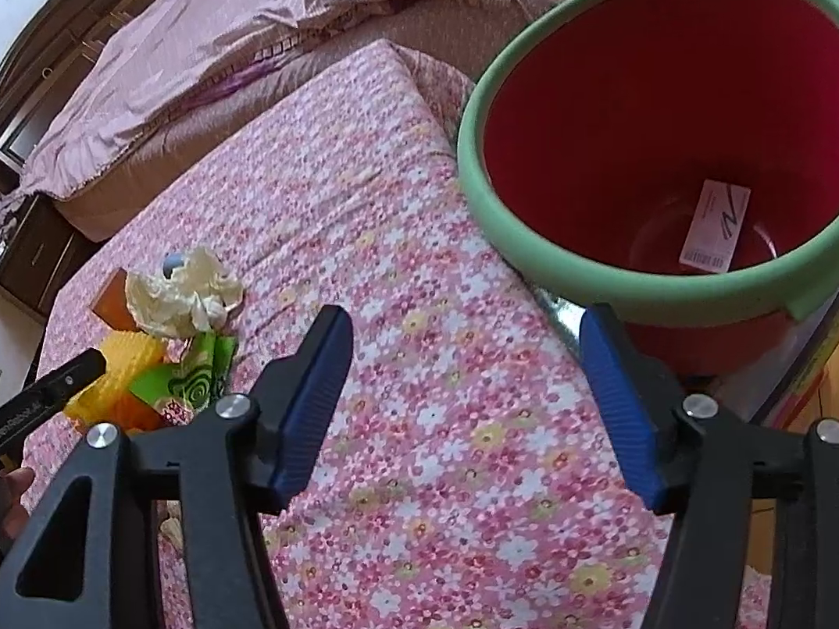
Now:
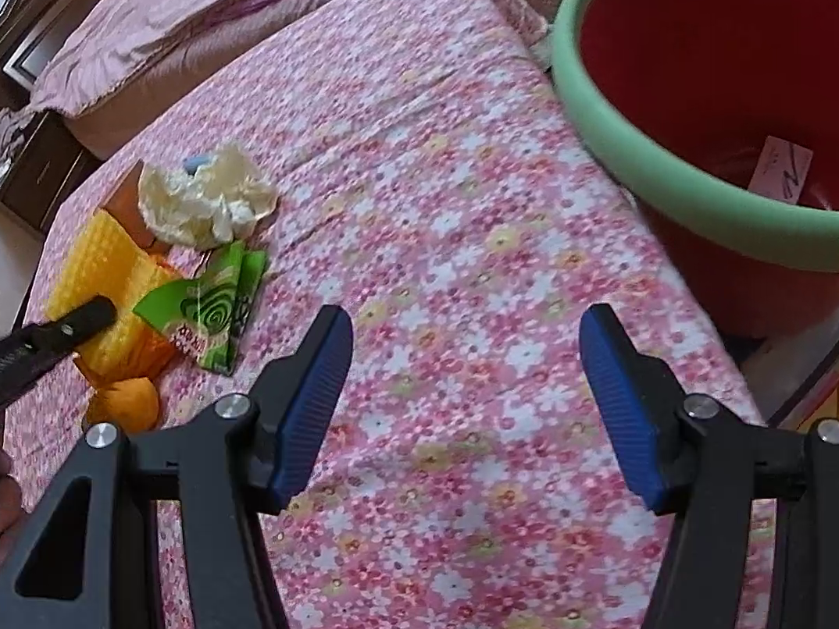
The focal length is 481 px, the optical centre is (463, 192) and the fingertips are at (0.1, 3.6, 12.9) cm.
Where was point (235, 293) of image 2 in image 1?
[211, 372]
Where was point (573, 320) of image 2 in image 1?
[468, 386]
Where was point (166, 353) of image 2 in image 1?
[160, 424]
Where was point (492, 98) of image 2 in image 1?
[410, 195]
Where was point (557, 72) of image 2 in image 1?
[461, 173]
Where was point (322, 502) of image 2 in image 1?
[286, 539]
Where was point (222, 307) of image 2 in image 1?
[202, 385]
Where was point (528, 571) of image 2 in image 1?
[439, 588]
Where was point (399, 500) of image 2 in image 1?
[343, 534]
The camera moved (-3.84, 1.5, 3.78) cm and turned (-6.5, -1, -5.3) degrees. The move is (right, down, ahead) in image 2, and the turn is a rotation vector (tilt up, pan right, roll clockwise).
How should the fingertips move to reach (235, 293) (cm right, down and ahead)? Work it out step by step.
Match in image 1: (211, 372)
Lens distortion: too large to triangulate
Depth ≈ 21.0 cm
Right of the camera ≈ -11.0 cm
Down from the camera ≈ 4.9 cm
Offset = (right, down, depth) - fingertips = (-11.0, 4.9, 21.0) - (0.1, 3.6, 12.9) = (-11.1, 1.3, 8.1) cm
Would the fingertips close on that exact spot? no
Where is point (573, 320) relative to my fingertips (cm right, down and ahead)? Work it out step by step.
Match in image 1: (468, 386)
Lens distortion: small
Without the rotation = (468, 386) rotated by (6.5, 1, 5.3) degrees = (461, 325)
Parallax in x = 461 - 573 = -112 px
Pixels from centre = 461 - 463 = -2 px
Depth = (focal length * move right - pixels from centre * move ahead) / parallax = (481 * (-3.84) - (-2) * 3.78) / (-112) = (-1847.04 - (-7.56)) / (-112) = -1839.48 / (-112) = 16.4 cm
Right of the camera ≈ 3.9 cm
Down from the camera ≈ 4.6 cm
Offset = (right, down, depth) - fingertips = (3.9, 4.6, 16.4) - (0.1, 3.6, 12.9) = (3.8, 1.0, 3.5) cm
Would the fingertips close on that exact spot? no
